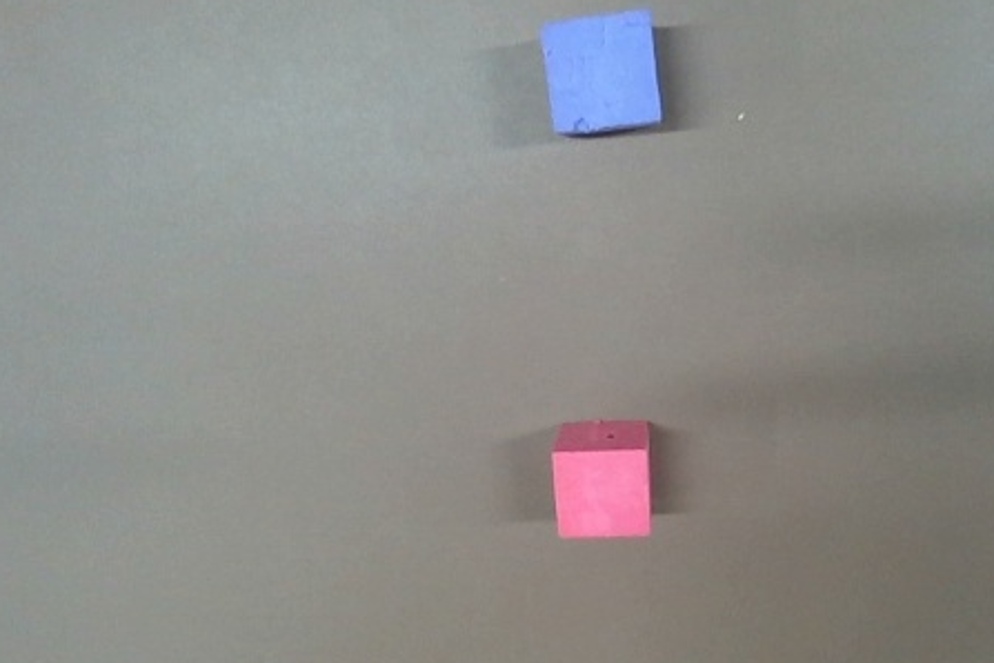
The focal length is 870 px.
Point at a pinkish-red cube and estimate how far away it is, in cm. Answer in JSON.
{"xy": [599, 457], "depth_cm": 54.3}
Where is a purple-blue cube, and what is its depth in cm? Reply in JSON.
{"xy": [603, 90], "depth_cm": 47.7}
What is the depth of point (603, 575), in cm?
63.0
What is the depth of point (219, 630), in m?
0.65
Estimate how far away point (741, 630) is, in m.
0.64
